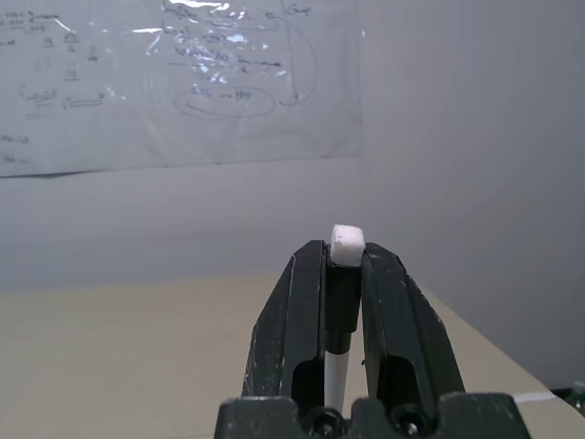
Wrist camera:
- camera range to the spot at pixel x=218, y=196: 112.8 centimeters.
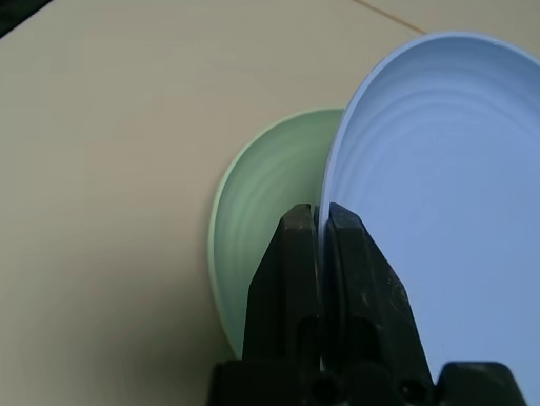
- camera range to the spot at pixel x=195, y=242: 20.8 centimeters.
